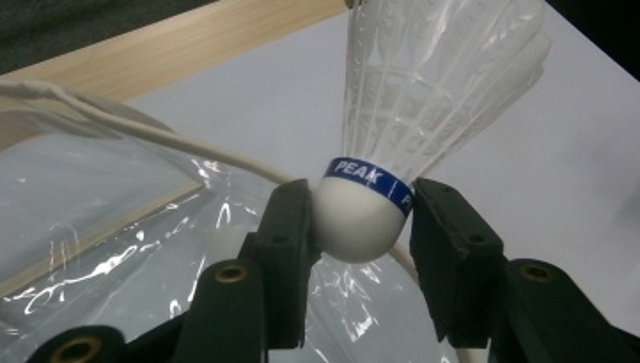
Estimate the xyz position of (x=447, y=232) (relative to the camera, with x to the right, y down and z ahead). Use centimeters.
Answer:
(2.6, 1.0, 7.8)

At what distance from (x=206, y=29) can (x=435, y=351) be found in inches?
16.60

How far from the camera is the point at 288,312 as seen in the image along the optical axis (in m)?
0.07

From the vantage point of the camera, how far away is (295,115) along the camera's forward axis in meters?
0.40

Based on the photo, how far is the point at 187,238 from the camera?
0.33m

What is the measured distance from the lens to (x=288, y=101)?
0.41m

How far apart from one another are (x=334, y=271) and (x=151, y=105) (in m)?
0.24

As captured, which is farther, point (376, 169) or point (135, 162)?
point (135, 162)

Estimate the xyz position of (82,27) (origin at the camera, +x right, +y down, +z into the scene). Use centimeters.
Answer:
(-75.5, -49.0, 123.2)

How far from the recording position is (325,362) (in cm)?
31.0

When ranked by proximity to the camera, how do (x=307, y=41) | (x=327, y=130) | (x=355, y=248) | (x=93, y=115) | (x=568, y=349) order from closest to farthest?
(x=568, y=349)
(x=355, y=248)
(x=93, y=115)
(x=327, y=130)
(x=307, y=41)

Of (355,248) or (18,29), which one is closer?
(355,248)

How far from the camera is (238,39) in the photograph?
18.06 inches

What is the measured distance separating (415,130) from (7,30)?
1516 mm

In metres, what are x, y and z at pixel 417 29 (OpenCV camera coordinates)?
(0.025, -0.039, 0.098)

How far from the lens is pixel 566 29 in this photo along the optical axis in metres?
0.55

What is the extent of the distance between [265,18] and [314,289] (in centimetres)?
33.9

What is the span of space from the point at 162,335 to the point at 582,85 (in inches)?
23.53

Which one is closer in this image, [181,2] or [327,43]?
[327,43]

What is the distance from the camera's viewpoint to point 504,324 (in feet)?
0.23

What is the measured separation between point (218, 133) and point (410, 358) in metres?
0.27

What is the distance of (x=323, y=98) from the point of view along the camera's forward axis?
16.49 inches

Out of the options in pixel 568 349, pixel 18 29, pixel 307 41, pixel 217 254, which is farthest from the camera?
pixel 18 29
